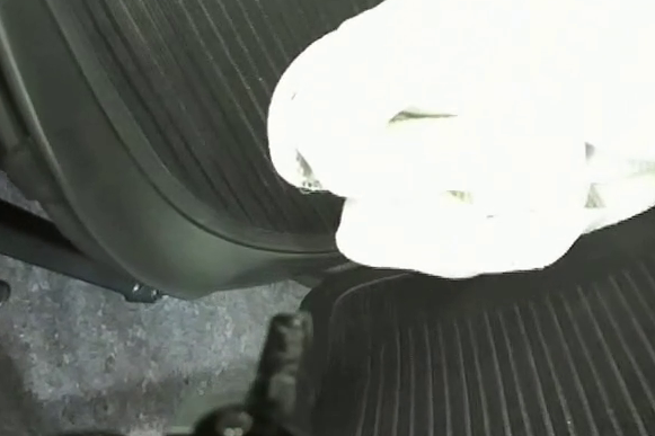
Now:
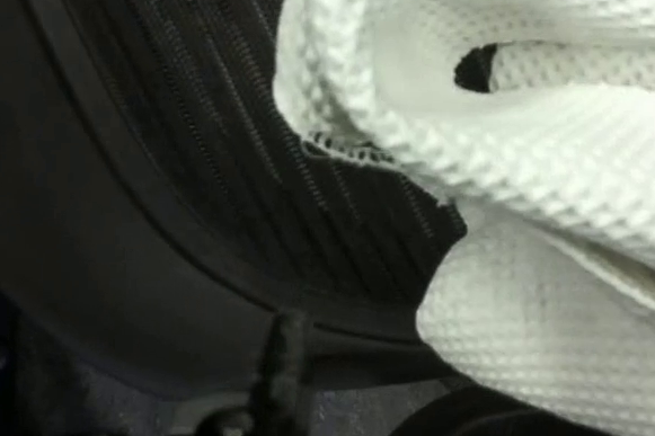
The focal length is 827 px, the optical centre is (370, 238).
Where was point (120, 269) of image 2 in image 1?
[156, 232]
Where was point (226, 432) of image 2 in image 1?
on the gripper
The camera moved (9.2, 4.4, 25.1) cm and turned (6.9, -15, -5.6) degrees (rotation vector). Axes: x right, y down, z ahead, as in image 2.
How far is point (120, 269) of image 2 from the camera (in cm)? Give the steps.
In image 1: (156, 232)
Lens distortion: small
Without the rotation = (156, 232) rotated by (-6.9, 15, 5.6) degrees = (373, 321)
Parallax in x = 373 - 120 = 253 px
Pixels from centre = 373 - 370 = 3 px
Depth = (focal length × move right - pixels from centre × move ahead) / parallax = (827 × 9.2 - 3 × 25.1) / 253 = (7608.4 - 75.3) / 253 = 7533.1 / 253 = 29.8 cm
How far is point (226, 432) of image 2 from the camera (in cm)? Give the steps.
In image 1: it moves with the camera, so can't triangulate
Depth ≈ 11.3 cm
